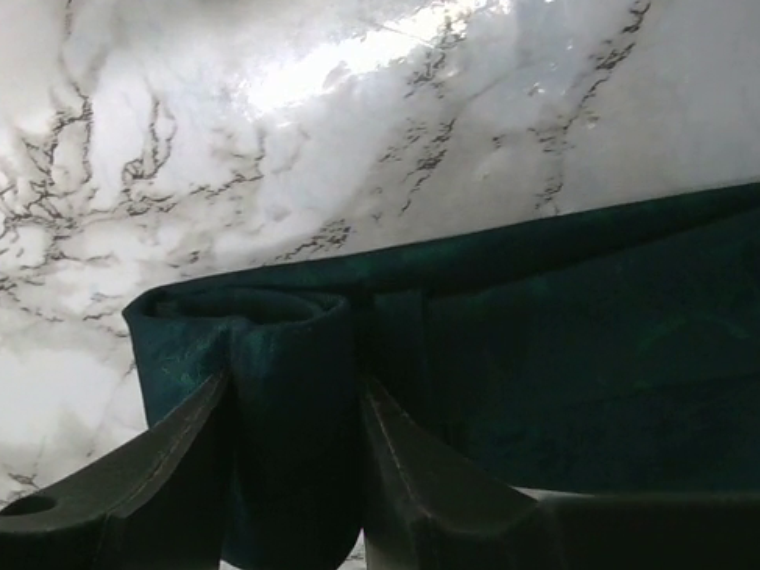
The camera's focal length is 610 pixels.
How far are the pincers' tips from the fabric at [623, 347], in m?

0.075

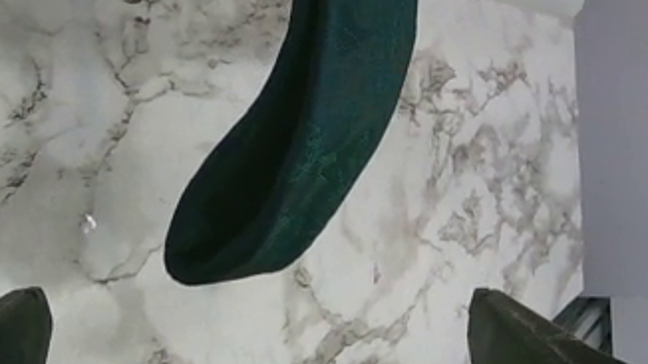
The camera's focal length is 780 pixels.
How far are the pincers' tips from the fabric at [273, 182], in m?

0.026

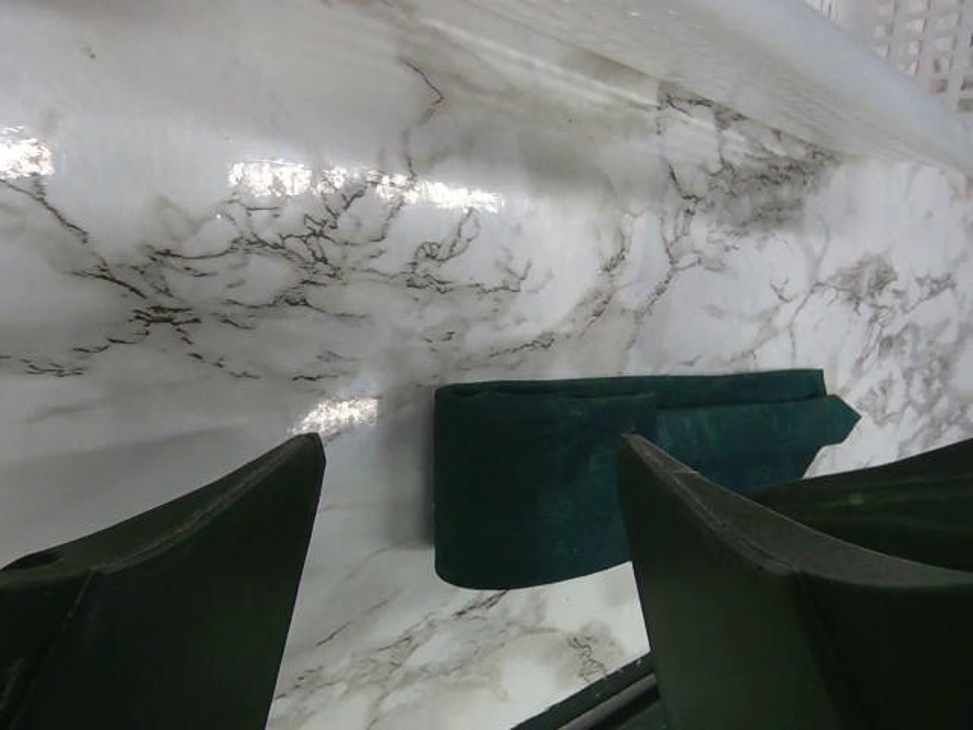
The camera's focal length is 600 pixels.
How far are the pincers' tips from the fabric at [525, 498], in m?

0.043

